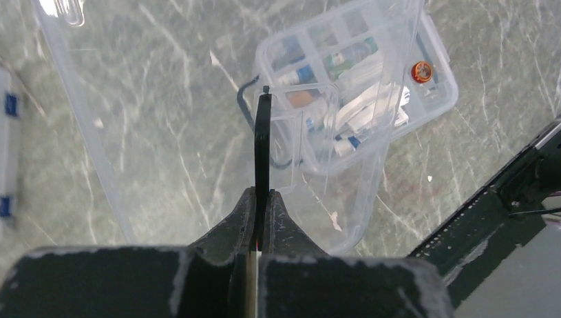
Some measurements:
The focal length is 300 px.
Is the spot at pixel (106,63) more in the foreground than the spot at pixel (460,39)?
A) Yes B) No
A
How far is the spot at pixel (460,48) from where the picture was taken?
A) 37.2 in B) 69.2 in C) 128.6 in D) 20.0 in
D
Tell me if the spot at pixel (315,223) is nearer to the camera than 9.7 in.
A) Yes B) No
B
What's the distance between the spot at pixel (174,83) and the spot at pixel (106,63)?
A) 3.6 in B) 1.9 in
A
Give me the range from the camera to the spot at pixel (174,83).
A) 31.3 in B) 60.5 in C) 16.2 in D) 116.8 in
C
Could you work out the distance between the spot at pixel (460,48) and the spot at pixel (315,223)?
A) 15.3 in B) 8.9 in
A
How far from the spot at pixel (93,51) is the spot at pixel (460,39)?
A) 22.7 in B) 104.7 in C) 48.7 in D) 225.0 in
A
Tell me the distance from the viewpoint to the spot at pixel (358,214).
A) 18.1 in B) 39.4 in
A
